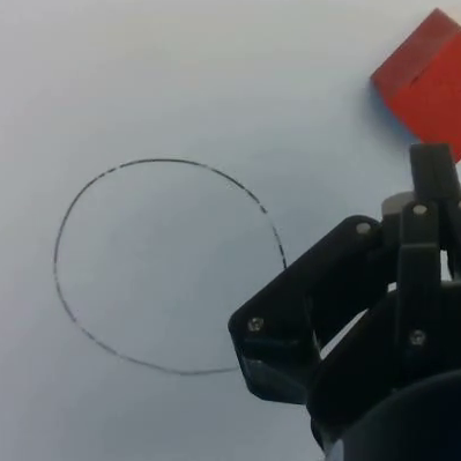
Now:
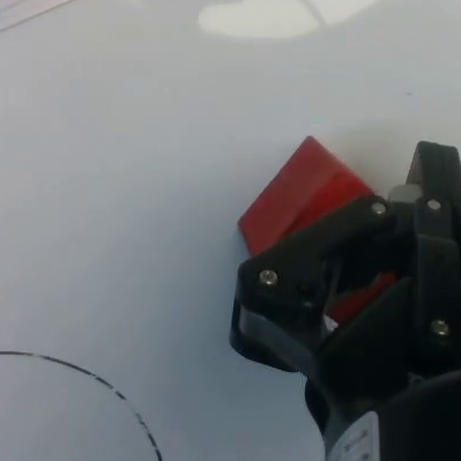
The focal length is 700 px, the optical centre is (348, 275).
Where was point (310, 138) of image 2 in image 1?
[437, 10]
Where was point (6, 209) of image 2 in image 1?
[202, 44]
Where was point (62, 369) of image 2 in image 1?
[223, 179]
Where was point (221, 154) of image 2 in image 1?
[366, 18]
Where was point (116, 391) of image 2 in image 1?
[258, 204]
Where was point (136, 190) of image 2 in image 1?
[298, 40]
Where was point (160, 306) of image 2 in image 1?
[301, 139]
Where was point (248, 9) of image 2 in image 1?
out of view
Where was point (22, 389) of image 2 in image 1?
[192, 191]
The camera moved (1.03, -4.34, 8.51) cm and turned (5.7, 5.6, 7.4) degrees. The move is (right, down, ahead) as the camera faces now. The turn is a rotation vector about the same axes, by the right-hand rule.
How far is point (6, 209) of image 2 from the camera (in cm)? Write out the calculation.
In image 1: (202, 44)
Lens distortion: small
Corrected for the turn = (202, 44) rotated by (-5.7, -5.6, -7.4) degrees = (109, 139)
Disparity in x = 109 − 6 = 103 px
Pixels from centre = 109 − 348 = -239 px
Depth = (focal length × move right − pixels from centre × move ahead) ÷ disparity = (700 × 1.03 − (-239) × 8.51) ÷ 103 = (721 − (-2033.89)) ÷ 103 = 2754.89 ÷ 103 = 26.7 cm
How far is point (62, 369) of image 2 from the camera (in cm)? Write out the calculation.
In image 1: (223, 179)
Lens distortion: small
Corrected for the turn = (223, 179) rotated by (-5.7, -5.6, -7.4) degrees = (145, 269)
Disparity in y = 269 − 369 = -100 px
Pixels from centre = 269 − 275 = -6 px
Depth = (focal length × move down − pixels from centre × move ahead) ÷ disparity = (700 × (-4.34) − (-6) × 8.51) ÷ (-100) = (-3038 − (-51.06)) ÷ (-100) = -2986.94 ÷ (-100) = 29.9 cm
